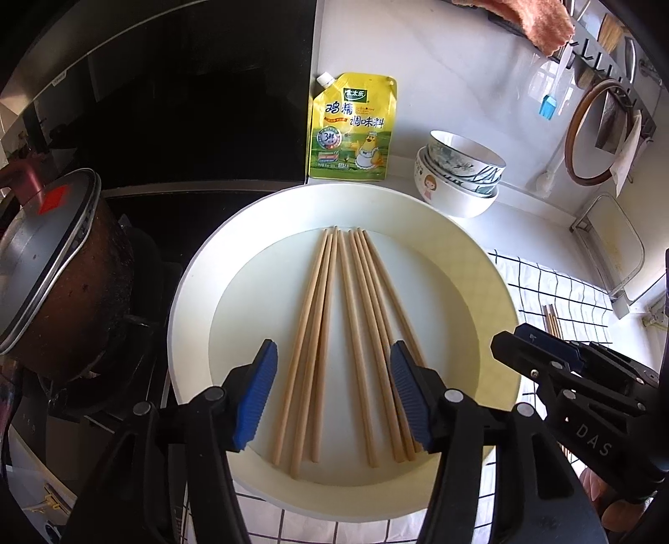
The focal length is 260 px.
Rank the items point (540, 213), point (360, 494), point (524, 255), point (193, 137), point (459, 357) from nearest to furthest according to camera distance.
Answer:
point (360, 494), point (459, 357), point (193, 137), point (524, 255), point (540, 213)

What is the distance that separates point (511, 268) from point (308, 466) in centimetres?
35.5

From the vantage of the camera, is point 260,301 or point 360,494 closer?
point 360,494

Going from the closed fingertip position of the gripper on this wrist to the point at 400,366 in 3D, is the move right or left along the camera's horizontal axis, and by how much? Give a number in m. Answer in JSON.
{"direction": "right", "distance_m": 0.029}

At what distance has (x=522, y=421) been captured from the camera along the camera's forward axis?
55mm

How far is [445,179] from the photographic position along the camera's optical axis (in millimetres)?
292

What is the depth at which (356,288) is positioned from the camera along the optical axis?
0.813 ft

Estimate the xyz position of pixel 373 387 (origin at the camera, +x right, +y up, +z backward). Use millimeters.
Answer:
(32, -89, -199)

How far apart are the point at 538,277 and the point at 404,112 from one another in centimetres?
32.9

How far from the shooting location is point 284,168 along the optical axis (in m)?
0.333

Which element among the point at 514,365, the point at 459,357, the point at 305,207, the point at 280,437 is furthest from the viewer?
the point at 305,207

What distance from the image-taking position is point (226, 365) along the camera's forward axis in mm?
194

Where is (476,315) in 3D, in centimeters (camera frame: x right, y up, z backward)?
(15.0, -3.7, -24.0)

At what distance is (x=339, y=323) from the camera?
227mm

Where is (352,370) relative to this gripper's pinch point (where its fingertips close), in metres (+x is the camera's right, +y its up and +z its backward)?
(0.015, -0.040, -0.075)

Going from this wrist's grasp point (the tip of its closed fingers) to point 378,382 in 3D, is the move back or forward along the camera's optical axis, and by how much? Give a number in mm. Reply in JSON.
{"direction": "forward", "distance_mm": 71}

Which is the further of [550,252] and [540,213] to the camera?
[540,213]

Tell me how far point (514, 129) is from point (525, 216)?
197mm

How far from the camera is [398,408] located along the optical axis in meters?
0.188

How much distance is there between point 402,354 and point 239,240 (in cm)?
18.3

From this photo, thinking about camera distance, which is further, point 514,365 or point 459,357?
point 459,357

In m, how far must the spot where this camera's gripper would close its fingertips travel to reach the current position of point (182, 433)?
0.086

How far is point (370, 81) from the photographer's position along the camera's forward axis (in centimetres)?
28.4

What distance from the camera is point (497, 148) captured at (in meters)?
0.345

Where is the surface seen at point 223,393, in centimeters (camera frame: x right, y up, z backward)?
(-3.7, -3.7, -7.4)

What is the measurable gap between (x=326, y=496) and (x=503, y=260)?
0.355 m
